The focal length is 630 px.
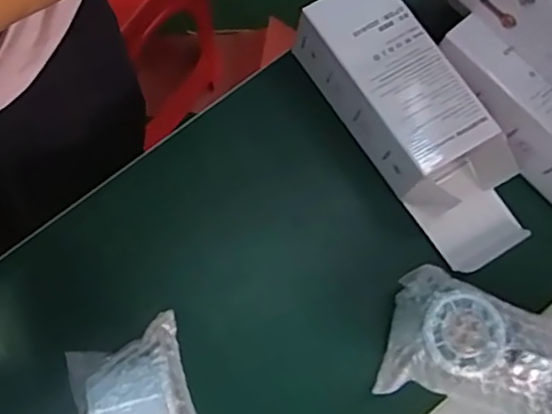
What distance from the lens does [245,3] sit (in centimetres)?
130.7

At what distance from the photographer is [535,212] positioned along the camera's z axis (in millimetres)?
564

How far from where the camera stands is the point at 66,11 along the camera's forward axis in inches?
15.74

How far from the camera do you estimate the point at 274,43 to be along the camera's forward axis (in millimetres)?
1310

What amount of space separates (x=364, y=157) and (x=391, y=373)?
182 millimetres

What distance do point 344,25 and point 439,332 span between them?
23.6 centimetres

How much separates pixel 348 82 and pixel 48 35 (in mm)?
228

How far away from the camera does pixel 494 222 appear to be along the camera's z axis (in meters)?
0.552

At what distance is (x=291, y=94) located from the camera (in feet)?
1.875

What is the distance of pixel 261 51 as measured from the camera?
4.389 feet

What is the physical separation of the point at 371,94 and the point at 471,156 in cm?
11.0

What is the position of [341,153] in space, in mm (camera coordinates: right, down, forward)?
(54, -47, 562)

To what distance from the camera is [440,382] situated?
0.457 meters

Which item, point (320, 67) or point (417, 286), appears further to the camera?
point (320, 67)

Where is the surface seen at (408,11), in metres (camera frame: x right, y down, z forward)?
(0.099, -0.152, 0.503)

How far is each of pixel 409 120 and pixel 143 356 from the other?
256 millimetres

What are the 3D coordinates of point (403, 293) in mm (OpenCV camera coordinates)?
(90, 62, 484)

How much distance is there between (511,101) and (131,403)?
355 mm

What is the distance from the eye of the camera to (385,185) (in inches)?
21.47
